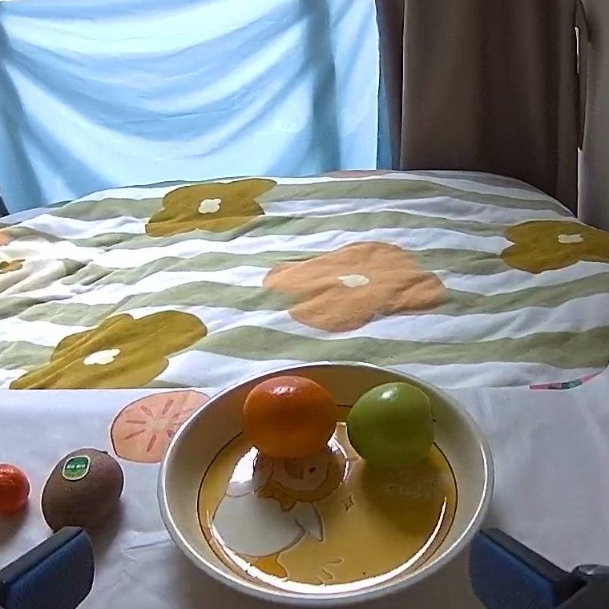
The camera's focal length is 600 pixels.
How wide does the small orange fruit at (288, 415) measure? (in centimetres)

5.9 centimetres, roughly.

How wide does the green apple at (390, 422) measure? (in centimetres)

5.3 centimetres, roughly.

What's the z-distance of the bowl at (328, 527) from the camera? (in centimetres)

I'd say 35.0 centimetres.

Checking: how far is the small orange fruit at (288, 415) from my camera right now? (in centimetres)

Looks like 37.1 centimetres.

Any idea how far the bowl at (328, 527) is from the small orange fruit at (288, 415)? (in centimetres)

~7.3 centimetres

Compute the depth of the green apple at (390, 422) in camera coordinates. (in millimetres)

357 millimetres or so.

